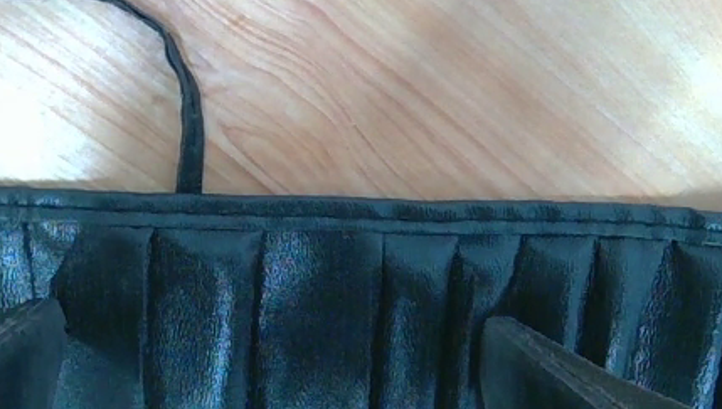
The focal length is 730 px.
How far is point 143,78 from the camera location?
138 mm

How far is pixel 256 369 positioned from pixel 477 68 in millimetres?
74

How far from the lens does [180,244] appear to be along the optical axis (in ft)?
0.46

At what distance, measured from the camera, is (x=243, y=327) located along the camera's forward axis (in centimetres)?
14.2

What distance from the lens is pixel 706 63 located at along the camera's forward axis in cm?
14.8

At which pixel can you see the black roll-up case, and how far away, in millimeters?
(303, 315), 145 millimeters

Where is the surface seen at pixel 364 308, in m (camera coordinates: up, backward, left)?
(-0.021, -0.145, 0.000)

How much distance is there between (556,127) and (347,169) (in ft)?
0.14

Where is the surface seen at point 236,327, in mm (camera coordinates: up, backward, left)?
(-24, -141, 25)

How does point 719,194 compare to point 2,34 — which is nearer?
point 2,34

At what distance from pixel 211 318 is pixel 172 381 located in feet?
0.05

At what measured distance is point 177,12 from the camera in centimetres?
13.6

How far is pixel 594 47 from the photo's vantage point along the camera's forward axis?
0.476ft

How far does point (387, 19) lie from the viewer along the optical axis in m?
0.14

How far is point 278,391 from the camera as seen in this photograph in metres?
0.15

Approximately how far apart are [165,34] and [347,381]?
3.04 inches
